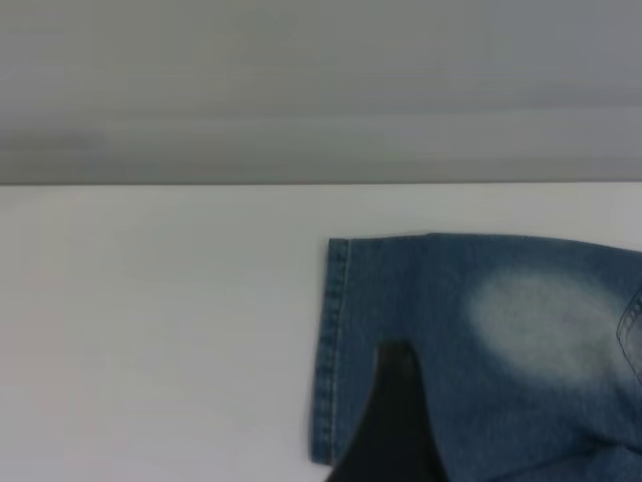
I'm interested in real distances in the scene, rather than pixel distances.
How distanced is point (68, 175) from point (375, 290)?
33.3 cm

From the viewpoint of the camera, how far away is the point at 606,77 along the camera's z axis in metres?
0.535

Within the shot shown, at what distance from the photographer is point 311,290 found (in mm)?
512

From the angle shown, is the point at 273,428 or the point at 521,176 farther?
the point at 521,176

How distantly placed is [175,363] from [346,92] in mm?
265

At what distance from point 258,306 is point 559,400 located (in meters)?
0.242

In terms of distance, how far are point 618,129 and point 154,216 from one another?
0.444 m

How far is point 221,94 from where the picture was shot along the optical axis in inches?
20.51

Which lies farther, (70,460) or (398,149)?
(398,149)

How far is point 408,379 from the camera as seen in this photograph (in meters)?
0.106

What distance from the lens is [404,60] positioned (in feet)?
1.641

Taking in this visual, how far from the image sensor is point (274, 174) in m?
0.628

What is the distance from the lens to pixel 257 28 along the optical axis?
1.498 feet

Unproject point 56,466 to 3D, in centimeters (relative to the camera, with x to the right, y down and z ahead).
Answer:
(-18.7, 15.1, 42.8)

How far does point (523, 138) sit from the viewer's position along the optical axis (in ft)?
1.979

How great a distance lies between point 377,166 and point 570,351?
257 millimetres

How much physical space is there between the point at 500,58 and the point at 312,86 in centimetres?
15.5

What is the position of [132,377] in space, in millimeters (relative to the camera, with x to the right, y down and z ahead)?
(-146, 97, 465)

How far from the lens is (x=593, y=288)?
1.706 ft

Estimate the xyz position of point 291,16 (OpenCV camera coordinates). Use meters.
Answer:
(-0.026, -0.168, 0.448)
